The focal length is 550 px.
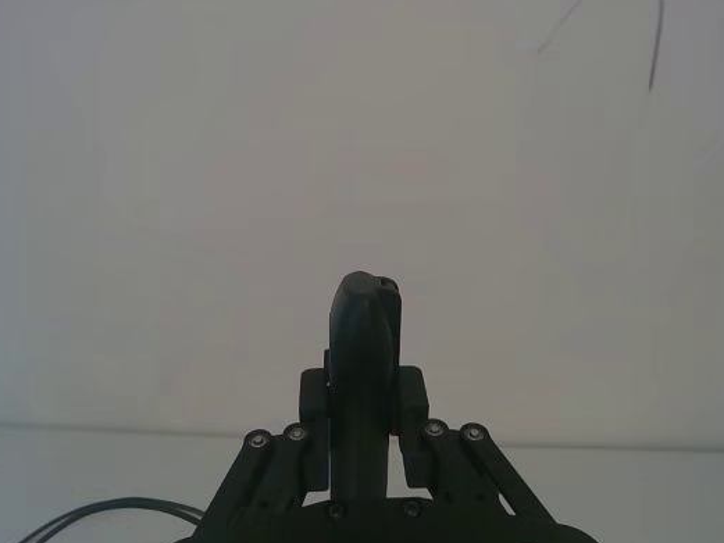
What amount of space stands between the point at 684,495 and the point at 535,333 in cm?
17.3

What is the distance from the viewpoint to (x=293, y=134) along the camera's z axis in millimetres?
500

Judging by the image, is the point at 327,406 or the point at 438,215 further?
the point at 438,215

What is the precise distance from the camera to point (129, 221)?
0.59 m

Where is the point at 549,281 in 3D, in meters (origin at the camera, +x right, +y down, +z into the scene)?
(0.165, 0.009, 0.487)

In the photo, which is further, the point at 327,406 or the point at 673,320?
the point at 673,320

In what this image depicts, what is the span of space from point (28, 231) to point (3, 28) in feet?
0.74

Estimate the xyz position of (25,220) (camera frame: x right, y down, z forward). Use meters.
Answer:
(-0.399, -0.061, 0.630)

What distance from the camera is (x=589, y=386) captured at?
1.693 ft

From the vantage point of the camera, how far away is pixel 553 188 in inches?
17.92

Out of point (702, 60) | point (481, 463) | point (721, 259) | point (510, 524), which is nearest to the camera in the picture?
point (510, 524)

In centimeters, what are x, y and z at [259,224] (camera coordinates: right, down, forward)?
(-10.3, -4.7, 54.7)

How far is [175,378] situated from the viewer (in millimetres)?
667

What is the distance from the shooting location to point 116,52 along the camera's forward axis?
51.4 centimetres

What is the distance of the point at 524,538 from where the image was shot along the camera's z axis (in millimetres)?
107

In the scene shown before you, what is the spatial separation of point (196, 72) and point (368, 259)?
0.24 metres

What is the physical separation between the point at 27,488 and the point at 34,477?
0.02 metres

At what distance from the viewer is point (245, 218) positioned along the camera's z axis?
21.60 inches

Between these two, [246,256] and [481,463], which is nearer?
[481,463]

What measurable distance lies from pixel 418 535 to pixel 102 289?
0.62 meters

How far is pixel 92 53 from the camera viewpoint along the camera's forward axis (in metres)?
0.52

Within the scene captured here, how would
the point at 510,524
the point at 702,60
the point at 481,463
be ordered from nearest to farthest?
the point at 510,524, the point at 481,463, the point at 702,60

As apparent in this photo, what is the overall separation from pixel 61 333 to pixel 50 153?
9.56 inches
